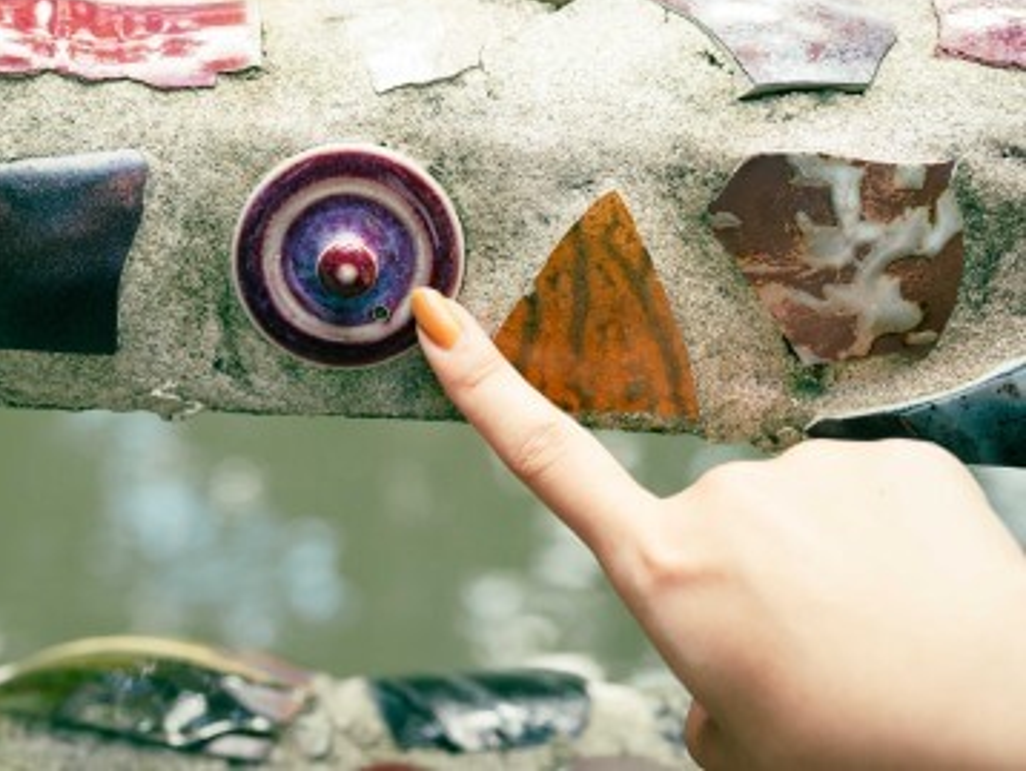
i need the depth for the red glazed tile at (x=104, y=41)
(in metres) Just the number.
0.597
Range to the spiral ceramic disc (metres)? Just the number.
0.574
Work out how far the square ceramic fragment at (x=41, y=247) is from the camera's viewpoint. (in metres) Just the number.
0.584
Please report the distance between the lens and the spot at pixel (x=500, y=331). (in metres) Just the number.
0.591
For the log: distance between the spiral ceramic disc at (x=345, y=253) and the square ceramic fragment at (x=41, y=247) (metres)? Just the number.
0.074
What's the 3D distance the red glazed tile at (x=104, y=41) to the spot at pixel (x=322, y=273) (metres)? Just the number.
0.081
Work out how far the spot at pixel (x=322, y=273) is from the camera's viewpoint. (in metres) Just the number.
0.578
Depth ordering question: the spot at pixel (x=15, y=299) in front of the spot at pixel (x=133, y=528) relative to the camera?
Yes
